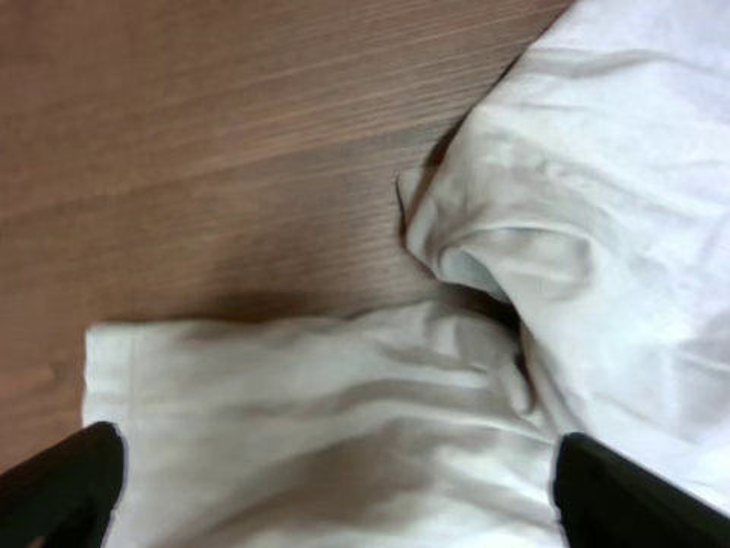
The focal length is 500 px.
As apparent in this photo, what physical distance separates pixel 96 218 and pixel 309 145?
0.421 ft

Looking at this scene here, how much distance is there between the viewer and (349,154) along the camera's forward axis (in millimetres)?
272

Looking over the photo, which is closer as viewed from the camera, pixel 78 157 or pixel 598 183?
pixel 598 183

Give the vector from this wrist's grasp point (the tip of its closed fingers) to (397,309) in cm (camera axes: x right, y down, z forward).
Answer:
(2.3, -1.4, 17.9)

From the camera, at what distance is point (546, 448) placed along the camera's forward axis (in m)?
0.266

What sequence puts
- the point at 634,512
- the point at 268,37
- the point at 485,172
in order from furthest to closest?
the point at 268,37 > the point at 485,172 > the point at 634,512

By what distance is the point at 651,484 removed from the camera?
0.073m

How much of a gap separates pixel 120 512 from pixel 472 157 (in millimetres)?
277

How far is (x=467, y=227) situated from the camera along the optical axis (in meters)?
0.239

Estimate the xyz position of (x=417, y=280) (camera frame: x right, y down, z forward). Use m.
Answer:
(0.028, 0.004, 0.274)

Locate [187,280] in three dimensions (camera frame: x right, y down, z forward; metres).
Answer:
(-0.100, 0.004, 0.274)

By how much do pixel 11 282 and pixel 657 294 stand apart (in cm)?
34.9

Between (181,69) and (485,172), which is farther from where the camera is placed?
(181,69)

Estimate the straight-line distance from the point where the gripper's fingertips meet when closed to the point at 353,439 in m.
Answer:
0.190

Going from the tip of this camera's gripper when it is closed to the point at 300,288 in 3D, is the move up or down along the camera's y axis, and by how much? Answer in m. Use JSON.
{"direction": "up", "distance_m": 0.026}

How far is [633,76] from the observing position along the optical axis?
0.245m

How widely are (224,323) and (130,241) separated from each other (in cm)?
7.1

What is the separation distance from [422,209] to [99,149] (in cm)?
18.4

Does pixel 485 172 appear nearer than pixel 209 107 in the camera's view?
Yes

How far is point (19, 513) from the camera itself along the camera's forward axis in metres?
0.063

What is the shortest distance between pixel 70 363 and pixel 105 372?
0.90 inches

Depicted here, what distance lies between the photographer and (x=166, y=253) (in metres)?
0.274

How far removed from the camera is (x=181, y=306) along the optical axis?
275 mm

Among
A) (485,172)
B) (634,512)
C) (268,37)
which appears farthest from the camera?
(268,37)

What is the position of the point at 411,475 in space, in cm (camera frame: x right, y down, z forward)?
(2.5, 11.0, 27.1)

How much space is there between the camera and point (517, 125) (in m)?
0.245

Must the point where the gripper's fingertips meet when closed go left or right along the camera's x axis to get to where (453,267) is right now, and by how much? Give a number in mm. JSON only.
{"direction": "right", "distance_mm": 49}
